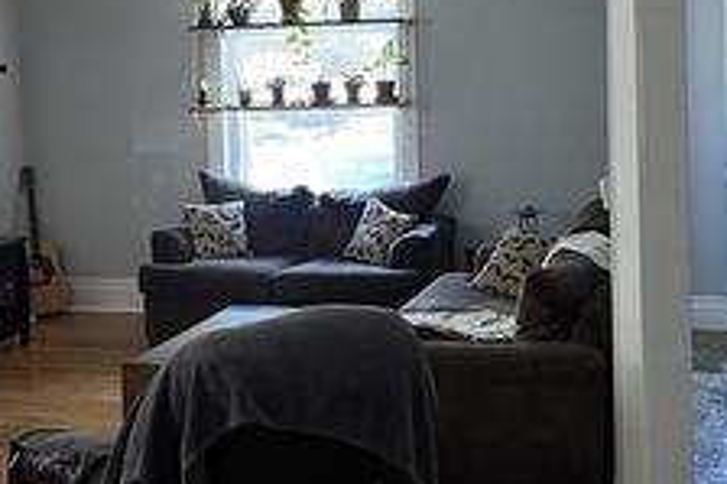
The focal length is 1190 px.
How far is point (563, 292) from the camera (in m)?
3.949
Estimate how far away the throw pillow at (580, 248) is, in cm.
459.2
